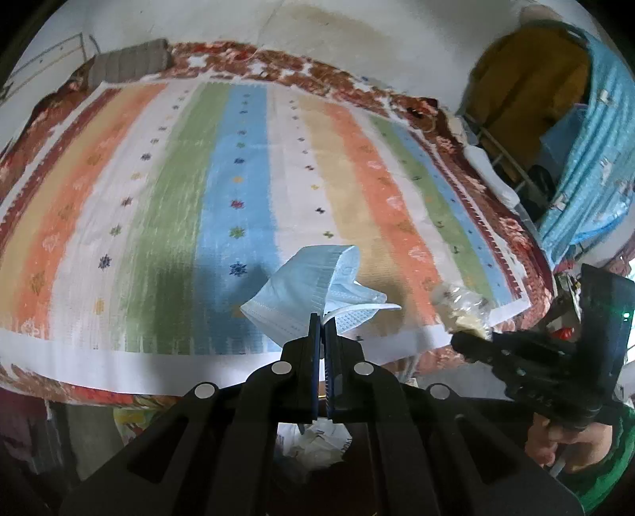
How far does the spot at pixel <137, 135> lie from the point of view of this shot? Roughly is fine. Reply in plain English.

0.37m or so.

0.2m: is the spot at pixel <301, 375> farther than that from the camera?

no

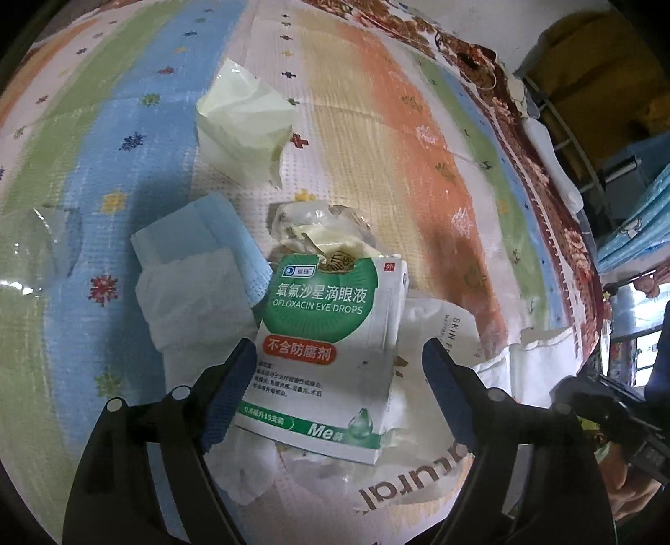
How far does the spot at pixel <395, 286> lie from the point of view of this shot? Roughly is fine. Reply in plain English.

0.12m or so.

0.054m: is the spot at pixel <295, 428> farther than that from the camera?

yes

